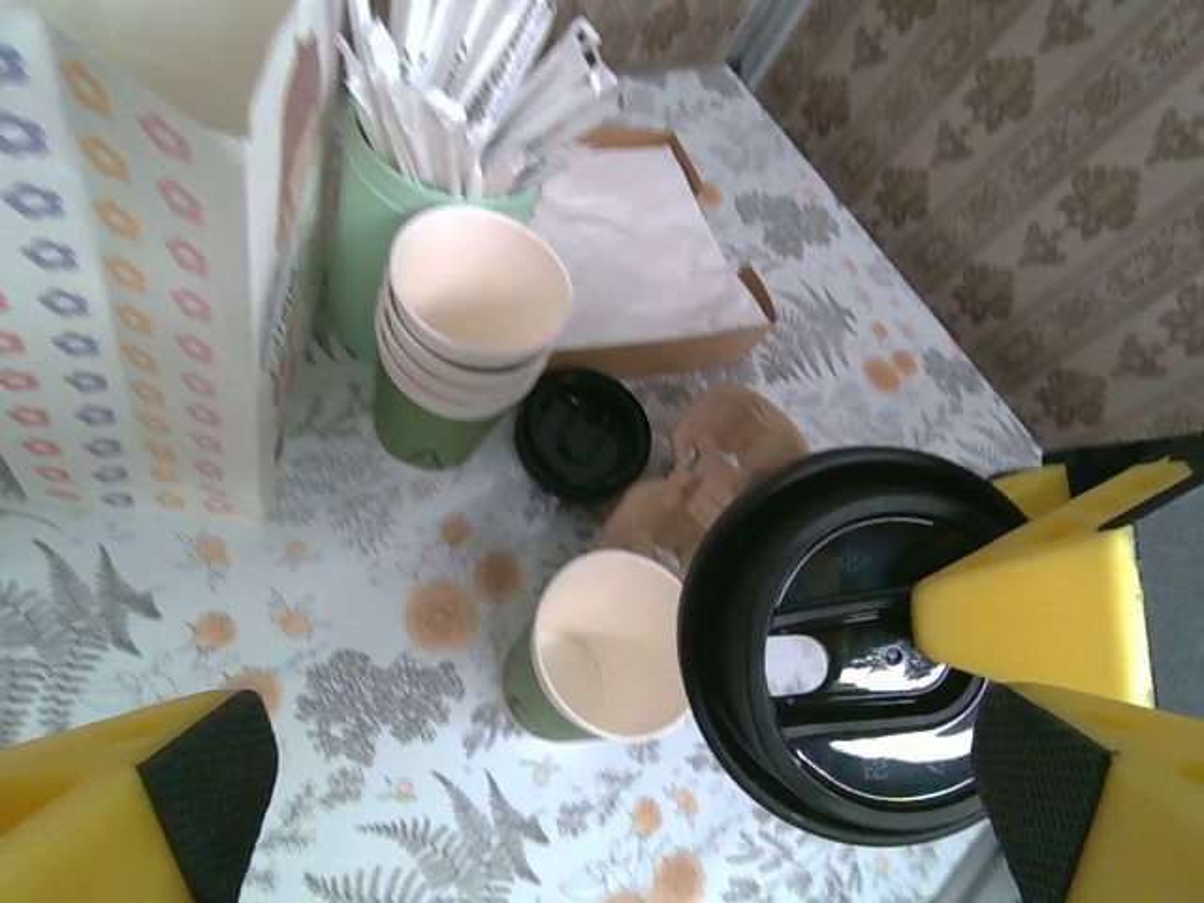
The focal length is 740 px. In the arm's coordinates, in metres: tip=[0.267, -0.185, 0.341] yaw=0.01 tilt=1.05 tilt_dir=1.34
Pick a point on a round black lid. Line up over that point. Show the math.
Round black lid: at (856, 649)
Going straight down, the gripper lands at: (359, 851)
Error right in the image ≈ 0.067 m
Error up in the image ≈ 0.025 m
Image right, in the arm's axes = (cos(yaw), sin(yaw)) = (cos(0.01), sin(0.01)) = (1.000, 0.010)
Image up, in the arm's axes = (-sin(yaw), cos(yaw)) = (-0.010, 1.000)
Move = error right · image right + error up · image up = 0.067 · (1.000, 0.010) + 0.025 · (-0.010, 1.000) = (0.067, 0.026) m
Target = tip + move = (0.267, -0.185) + (0.067, 0.026) = (0.334, -0.159) m
Distance to move = √(0.067² + 0.026²) = 0.072 m
Lined up before the move (within 0.02 m)? 0.072 ≥ 0.02, so no
